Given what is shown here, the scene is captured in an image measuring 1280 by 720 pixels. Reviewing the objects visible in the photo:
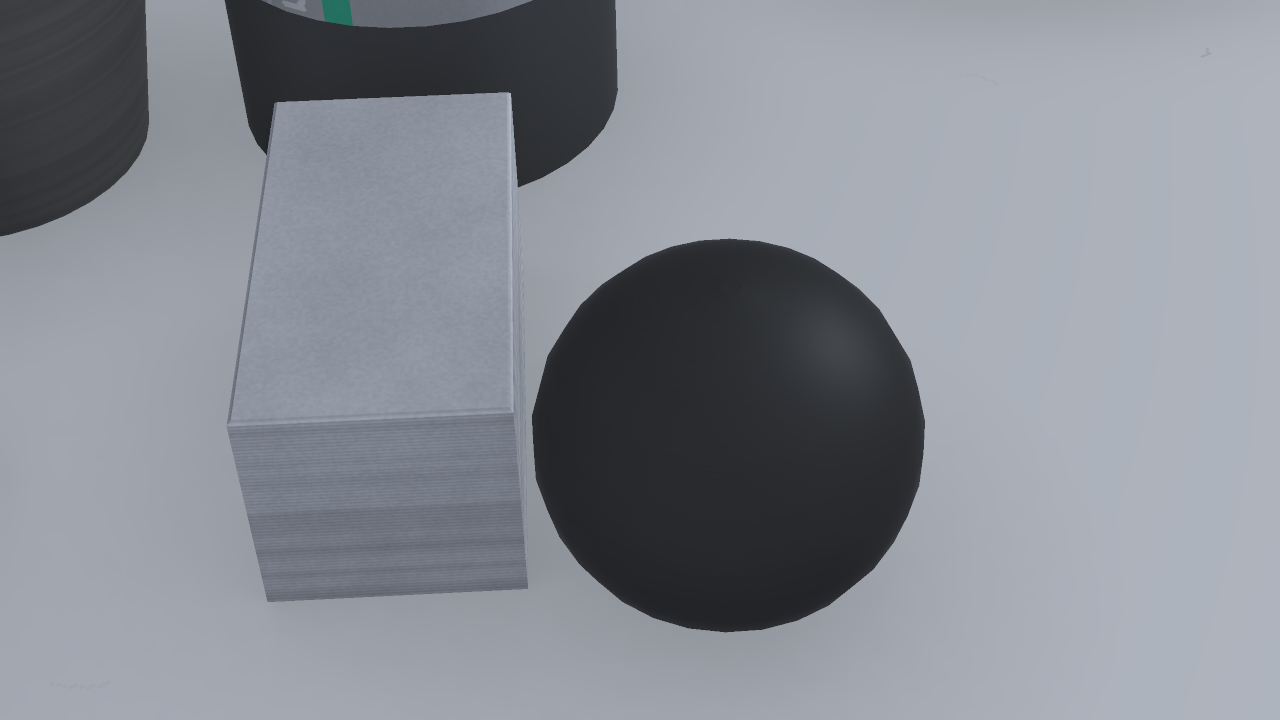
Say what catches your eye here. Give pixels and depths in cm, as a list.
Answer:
- block [385, 352]: 27.0 cm

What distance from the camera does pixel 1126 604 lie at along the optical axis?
285 mm

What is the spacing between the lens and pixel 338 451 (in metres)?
0.265

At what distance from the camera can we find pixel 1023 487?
30.3cm

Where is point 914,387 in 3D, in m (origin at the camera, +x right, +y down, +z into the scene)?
(0.039, 0.004, 0.264)

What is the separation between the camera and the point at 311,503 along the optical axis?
272mm

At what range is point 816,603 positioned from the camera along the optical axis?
261mm

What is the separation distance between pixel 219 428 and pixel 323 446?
5.7 centimetres

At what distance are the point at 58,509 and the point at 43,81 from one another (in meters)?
0.080

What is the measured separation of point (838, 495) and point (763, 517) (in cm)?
1.1

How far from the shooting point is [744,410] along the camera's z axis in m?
0.245

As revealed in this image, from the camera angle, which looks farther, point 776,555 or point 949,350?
point 949,350

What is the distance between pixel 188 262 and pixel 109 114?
3.3 cm

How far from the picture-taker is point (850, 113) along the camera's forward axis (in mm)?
378

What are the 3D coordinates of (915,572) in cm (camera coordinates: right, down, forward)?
(4.3, 3.3, 29.0)

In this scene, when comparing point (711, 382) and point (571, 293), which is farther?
point (571, 293)

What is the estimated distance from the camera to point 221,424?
31.6 centimetres

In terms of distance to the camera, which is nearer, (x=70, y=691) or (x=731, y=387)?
(x=731, y=387)
